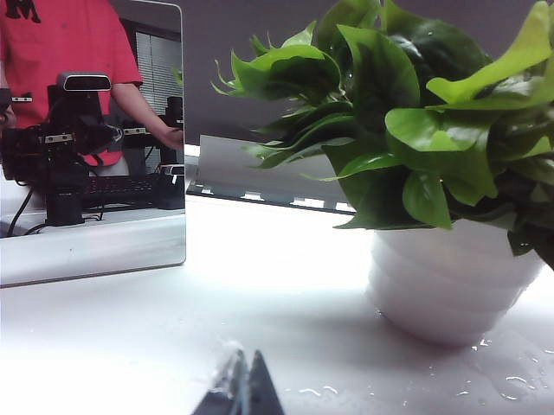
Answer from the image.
### Could you tell me how far apart the potted plant at column 433, row 173 and pixel column 481, row 307 really are? I need it in m.
0.156 m

### Estimate how far from the lens the potted plant at column 433, row 173 is. I need it in m.
0.214 m.

### Say whether pixel column 280, row 376 is located less than 0.6 m from the camera that shot this.
yes

### What is the depth value of pixel column 178, row 231? I need it in m.
0.383 m.

### From where the camera stands, is pixel column 319, row 393 or pixel column 525, row 214 closer?
Pixel column 525, row 214, I think.

### What's the z-distance of pixel column 117, row 363 from the camera? I need it in m.
It's roughly 0.284 m from the lens.

